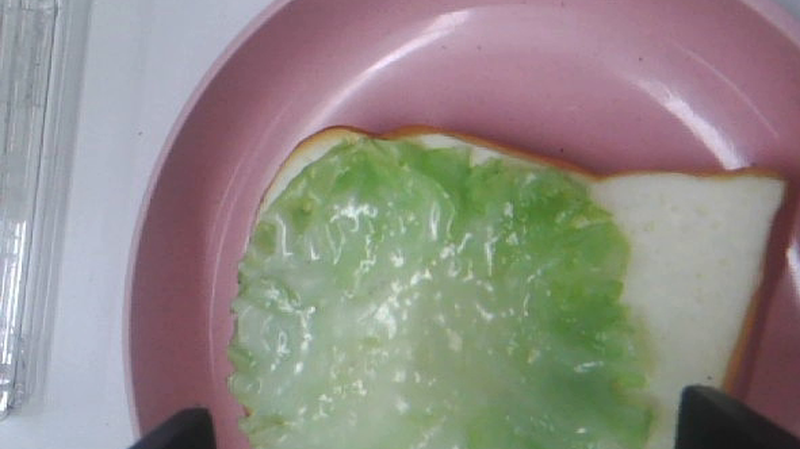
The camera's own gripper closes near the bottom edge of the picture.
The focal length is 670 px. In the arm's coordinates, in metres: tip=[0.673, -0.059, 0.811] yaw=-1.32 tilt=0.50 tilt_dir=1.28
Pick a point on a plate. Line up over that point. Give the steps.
Plate: at (609, 72)
Spot straight below the gripper: (507, 385)
Offset right in the image ~ 0.016 m
Offset up in the image ~ 0.075 m
Image right, in the arm's axes = (cos(yaw), sin(yaw)) = (cos(-1.32), sin(-1.32)) = (0.248, -0.969)
Image up, in the arm's axes = (-sin(yaw), cos(yaw)) = (0.969, 0.248)
Move = offset right * image right + offset up * image up = 0.016 * (0.248, -0.969) + 0.075 * (0.969, 0.248) = (0.077, 0.003) m
New position = tip + move = (0.673, -0.059) + (0.077, 0.003) = (0.750, -0.056) m
Distance to move = sqrt(0.077**2 + 0.003**2) = 0.077 m
Lined up before the move (within 0.02 m)? 0.077 >= 0.02, so no
